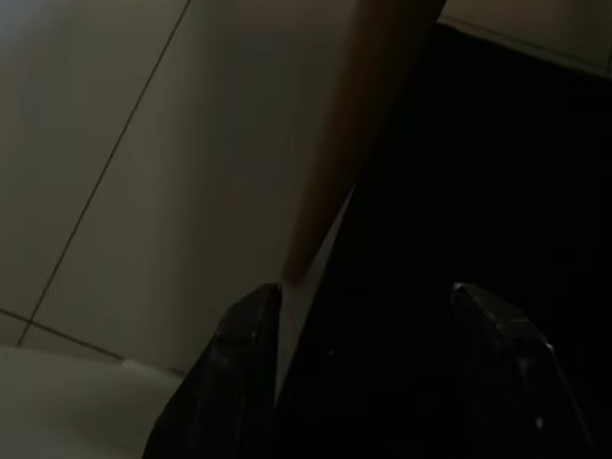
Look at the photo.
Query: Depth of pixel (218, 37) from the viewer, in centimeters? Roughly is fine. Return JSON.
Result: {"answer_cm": 84}
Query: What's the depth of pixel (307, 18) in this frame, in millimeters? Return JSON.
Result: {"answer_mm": 846}
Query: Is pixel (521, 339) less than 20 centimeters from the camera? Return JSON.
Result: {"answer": true}
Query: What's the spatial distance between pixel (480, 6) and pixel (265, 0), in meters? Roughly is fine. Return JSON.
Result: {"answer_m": 0.32}
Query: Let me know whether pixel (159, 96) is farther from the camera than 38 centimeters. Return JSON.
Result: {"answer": true}
